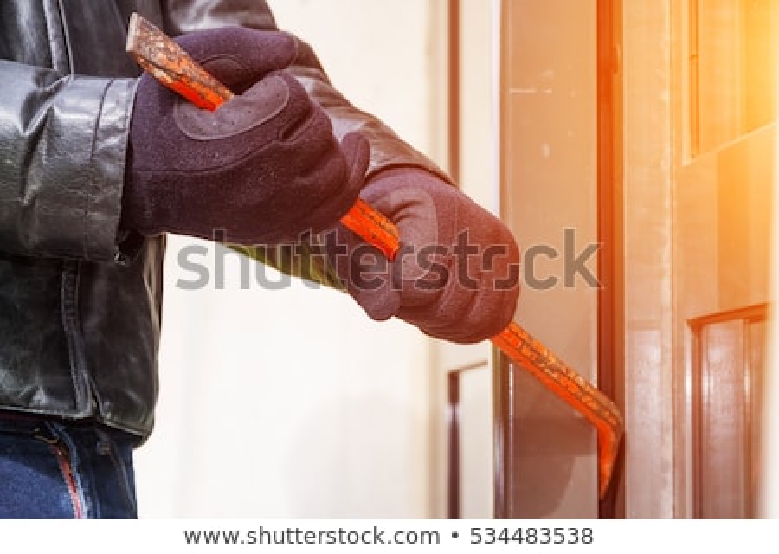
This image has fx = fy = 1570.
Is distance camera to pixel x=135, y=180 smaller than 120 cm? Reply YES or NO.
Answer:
YES
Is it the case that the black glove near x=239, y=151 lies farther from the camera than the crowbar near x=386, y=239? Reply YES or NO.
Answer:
NO
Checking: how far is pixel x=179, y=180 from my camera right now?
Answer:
The depth is 87.5 cm.
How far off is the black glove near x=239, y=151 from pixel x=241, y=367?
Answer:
Roughly 56.1 cm.
